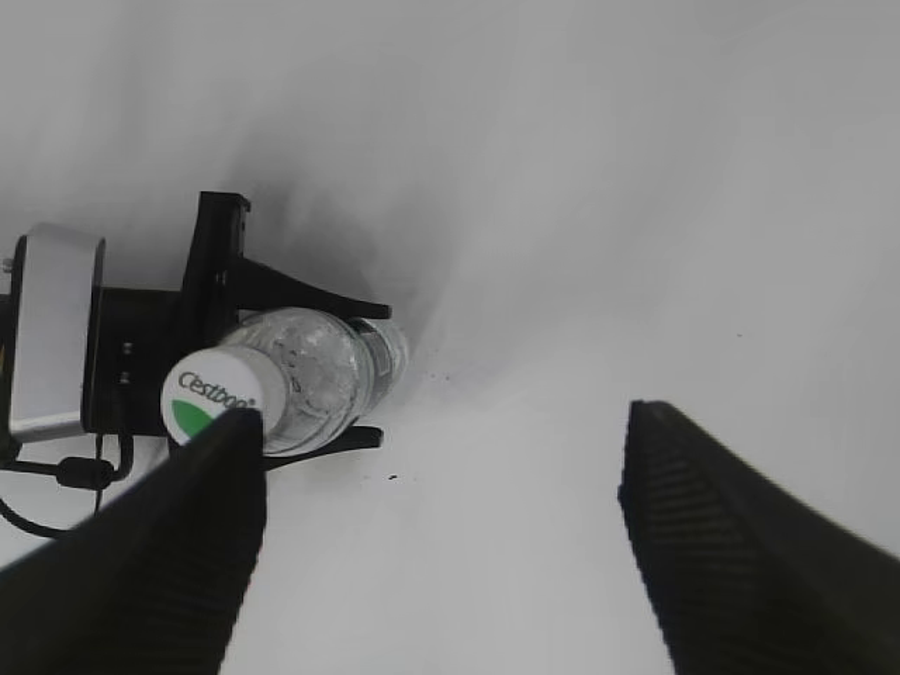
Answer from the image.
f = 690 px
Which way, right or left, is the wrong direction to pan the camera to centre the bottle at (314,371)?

right

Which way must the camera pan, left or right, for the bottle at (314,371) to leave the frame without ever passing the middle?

right

